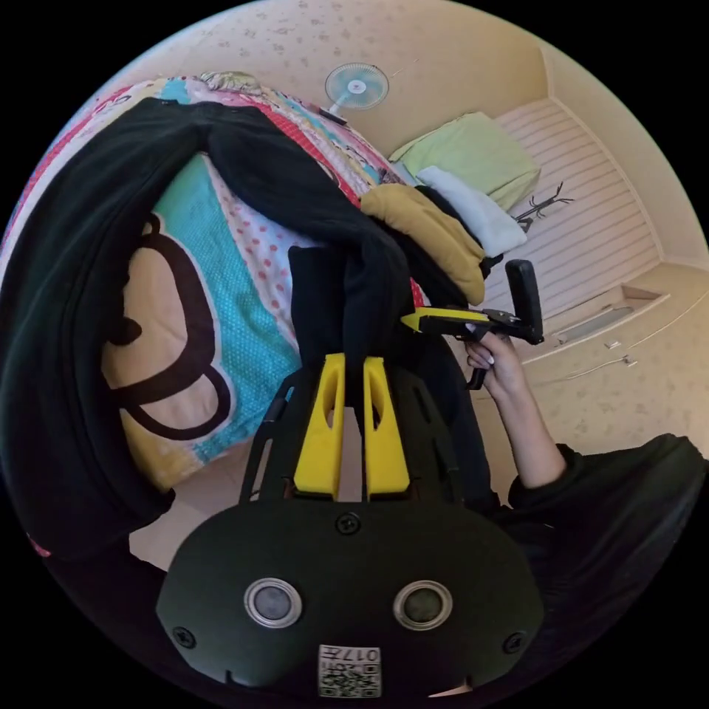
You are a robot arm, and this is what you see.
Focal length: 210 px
How far off is the surface at [525, 283] from whoever took this picture?
Answer:
~191 millimetres
How far away does the surface at [231, 235] sit from the point where this was shot?
Answer:
~130 millimetres
Estimate how far from the lens the surface at [309, 440] is.
Answer:
~75 millimetres
Answer this for the image: the surface at [193, 323] closer to the camera than the surface at [457, 292]? Write 1 for yes and 0 for no.
Answer:
1
Guess how far the surface at [173, 307] is from the lens.
Answer:
~94 millimetres
How far does the camera sit from the surface at [523, 297]?
Answer:
~200 millimetres
Distance of the surface at [173, 307] relative to the surface at [193, 323]?
Answer:
~18 millimetres
